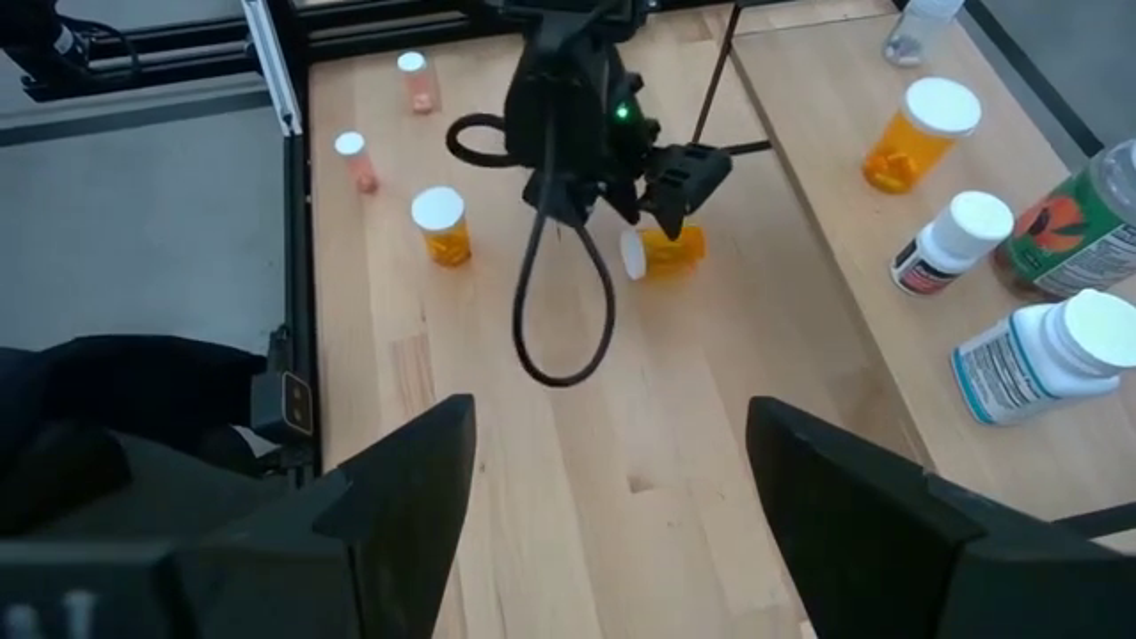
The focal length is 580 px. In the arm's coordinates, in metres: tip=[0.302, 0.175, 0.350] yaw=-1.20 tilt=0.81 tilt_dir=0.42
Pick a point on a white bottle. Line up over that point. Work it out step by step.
White bottle: at (1048, 361)
Spot straight below the gripper: (610, 555)
Gap right in the image ~ 0.222 m
Gap up in the image ~ 0.077 m
Image right, in the arm's axes = (cos(yaw), sin(yaw)) = (cos(-1.20), sin(-1.20)) = (0.362, -0.932)
Image up, in the arm's axes = (-sin(yaw), cos(yaw)) = (0.932, 0.362)
Move = gap right * image right + gap up * image up = 0.222 * (0.362, -0.932) + 0.077 * (0.932, 0.362) = (0.152, -0.179) m
New position = tip + move = (0.302, 0.175) + (0.152, -0.179) = (0.454, -0.004) m
Distance to move = sqrt(0.152**2 + (-0.179)**2) = 0.235 m
Already lined up (within 0.02 m)? 0.235 >= 0.02, so no
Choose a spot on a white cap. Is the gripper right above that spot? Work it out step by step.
White cap: at (941, 103)
Spot straight below the gripper: (610, 555)
Gap right in the image ~ 0.211 m
Gap up in the image ~ 0.245 m
Image right, in the arm's axes = (cos(yaw), sin(yaw)) = (cos(-1.20), sin(-1.20)) = (0.362, -0.932)
Image up, in the arm's axes = (-sin(yaw), cos(yaw)) = (0.932, 0.362)
Move = gap right * image right + gap up * image up = 0.211 * (0.362, -0.932) + 0.245 * (0.932, 0.362) = (0.305, -0.108) m
New position = tip + move = (0.302, 0.175) + (0.305, -0.108) = (0.607, 0.067) m
Distance to move = sqrt(0.305**2 + (-0.108)**2) = 0.324 m
Lined up (within 0.02 m)? 0.324 >= 0.02, so no
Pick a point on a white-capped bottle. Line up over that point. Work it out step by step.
White-capped bottle: at (948, 247)
Spot straight below the gripper: (610, 555)
Gap right in the image ~ 0.197 m
Gap up in the image ~ 0.151 m
Image right, in the arm's axes = (cos(yaw), sin(yaw)) = (cos(-1.20), sin(-1.20)) = (0.362, -0.932)
Image up, in the arm's axes = (-sin(yaw), cos(yaw)) = (0.932, 0.362)
Move = gap right * image right + gap up * image up = 0.197 * (0.362, -0.932) + 0.151 * (0.932, 0.362) = (0.212, -0.129) m
New position = tip + move = (0.302, 0.175) + (0.212, -0.129) = (0.514, 0.046) m
Distance to move = sqrt(0.212**2 + (-0.129)**2) = 0.248 m
Already lined up (within 0.02 m)? 0.248 >= 0.02, so no
